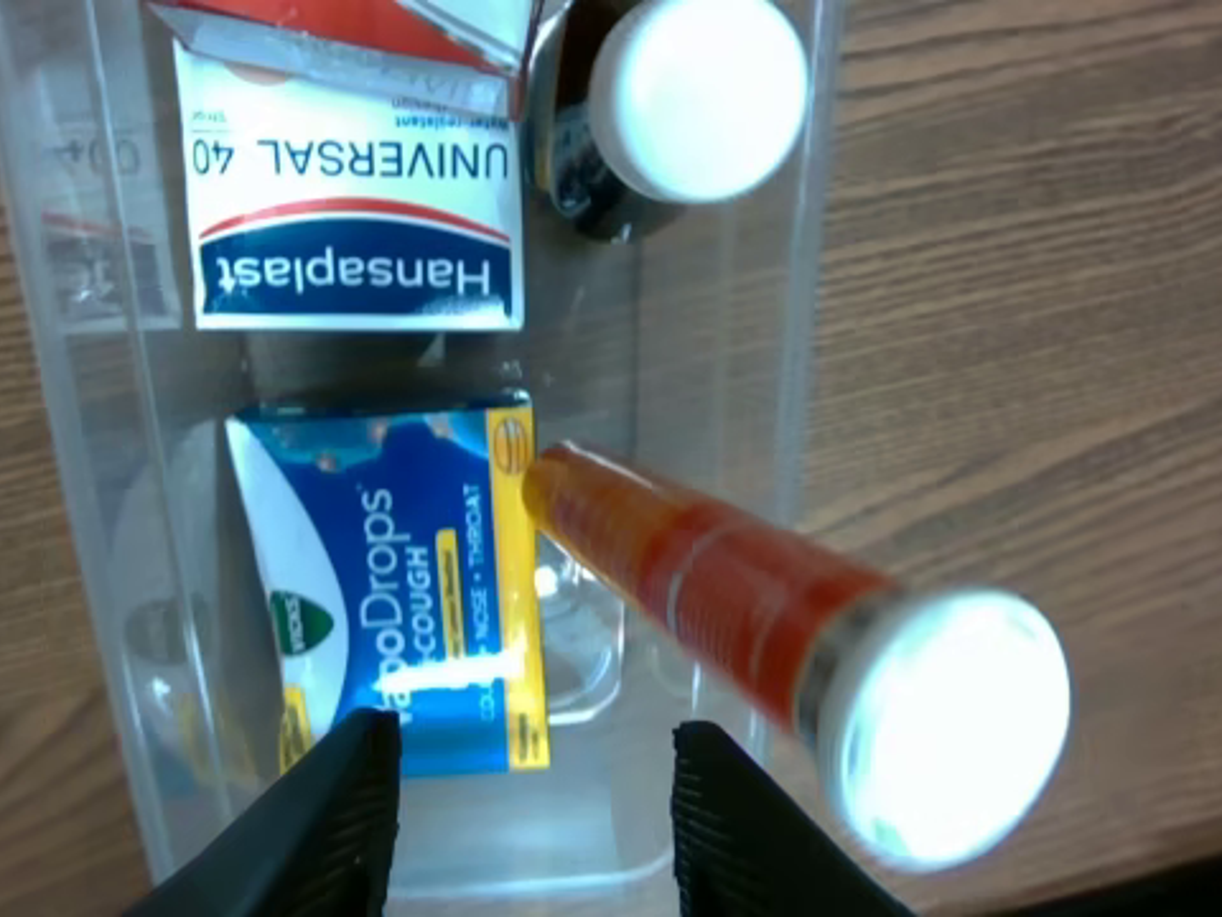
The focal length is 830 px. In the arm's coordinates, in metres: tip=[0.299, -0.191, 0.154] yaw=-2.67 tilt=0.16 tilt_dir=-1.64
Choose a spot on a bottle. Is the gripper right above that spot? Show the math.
Bottle: pixel (668, 77)
Going straight down, the gripper lands at: (490, 441)
Offset right in the picture ~ 0.023 m
Offset up in the picture ~ 0.077 m
Picture right, in the arm's axes = (cos(yaw), sin(yaw)) = (cos(-2.67), sin(-2.67)) = (-0.891, -0.454)
Picture up, in the arm's axes = (-sin(yaw), cos(yaw)) = (0.454, -0.891)
Move = offset right * picture right + offset up * picture up = 0.023 * (-0.891, -0.454) + 0.077 * (0.454, -0.891) = (0.014, -0.079) m
Goal = tip + move = (0.299, -0.191) + (0.014, -0.079) = (0.313, -0.270) m
Distance to move = sqrt(0.014**2 + (-0.079)**2) = 0.080 m
Lined up (within 0.02 m)? 0.080 >= 0.02, so no
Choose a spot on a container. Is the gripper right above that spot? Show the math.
Container: pixel (658, 352)
Going straight down, the gripper lands at: (490, 441)
Offset right in the picture ~ 0.052 m
Offset up in the picture ~ 0.015 m
Picture right, in the arm's axes = (cos(yaw), sin(yaw)) = (cos(-2.67), sin(-2.67)) = (-0.891, -0.454)
Picture up, in the arm's axes = (-sin(yaw), cos(yaw)) = (0.454, -0.891)
Move = offset right * picture right + offset up * picture up = 0.052 * (-0.891, -0.454) + 0.015 * (0.454, -0.891) = (-0.040, -0.037) m
Goal = tip + move = (0.299, -0.191) + (-0.040, -0.037) = (0.259, -0.228) m
Distance to move = sqrt((-0.040)**2 + (-0.037)**2) = 0.054 m
Lined up (within 0.02 m)? 0.054 >= 0.02, so no
